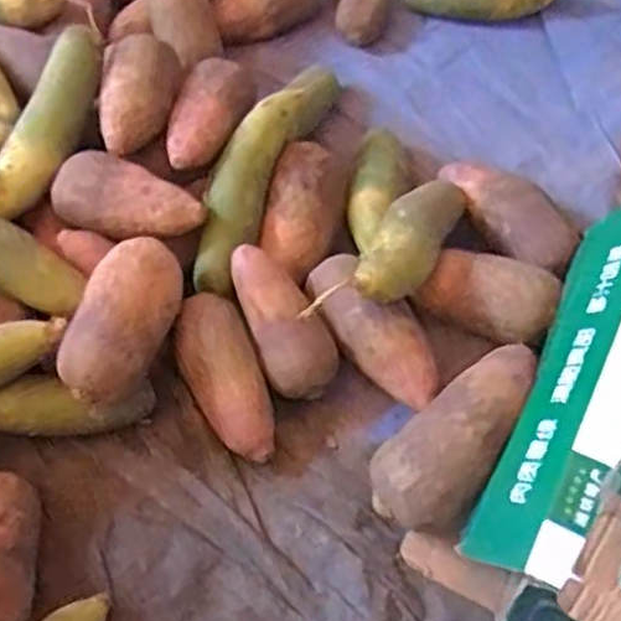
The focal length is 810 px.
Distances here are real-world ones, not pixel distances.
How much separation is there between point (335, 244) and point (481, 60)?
0.333 m

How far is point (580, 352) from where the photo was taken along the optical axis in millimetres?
658

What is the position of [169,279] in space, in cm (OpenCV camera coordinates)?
(-12.4, -2.7, 71.0)

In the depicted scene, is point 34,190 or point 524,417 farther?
point 34,190

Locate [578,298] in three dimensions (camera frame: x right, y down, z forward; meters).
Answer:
(0.230, -0.011, 0.701)

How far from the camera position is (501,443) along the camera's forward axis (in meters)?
0.667

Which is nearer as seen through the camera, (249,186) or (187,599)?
(187,599)

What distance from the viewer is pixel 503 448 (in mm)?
659

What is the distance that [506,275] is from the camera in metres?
0.726

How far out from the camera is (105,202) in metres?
0.754

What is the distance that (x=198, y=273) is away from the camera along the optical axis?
2.539 feet

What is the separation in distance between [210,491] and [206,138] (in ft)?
1.091

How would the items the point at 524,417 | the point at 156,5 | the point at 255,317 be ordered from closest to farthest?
1. the point at 524,417
2. the point at 255,317
3. the point at 156,5

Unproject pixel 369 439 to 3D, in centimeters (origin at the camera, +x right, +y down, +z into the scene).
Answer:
(5.4, 11.7, 74.4)

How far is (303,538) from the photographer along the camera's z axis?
27.55 inches

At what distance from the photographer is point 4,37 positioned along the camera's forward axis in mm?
843

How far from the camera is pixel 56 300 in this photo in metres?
0.741

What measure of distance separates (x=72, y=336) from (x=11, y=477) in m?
0.129

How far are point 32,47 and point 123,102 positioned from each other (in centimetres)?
15.0

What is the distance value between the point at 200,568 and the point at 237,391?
0.152m

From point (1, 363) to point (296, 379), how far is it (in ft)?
0.831

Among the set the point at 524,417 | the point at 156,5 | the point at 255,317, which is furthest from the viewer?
the point at 156,5

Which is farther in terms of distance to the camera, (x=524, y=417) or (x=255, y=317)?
(x=255, y=317)
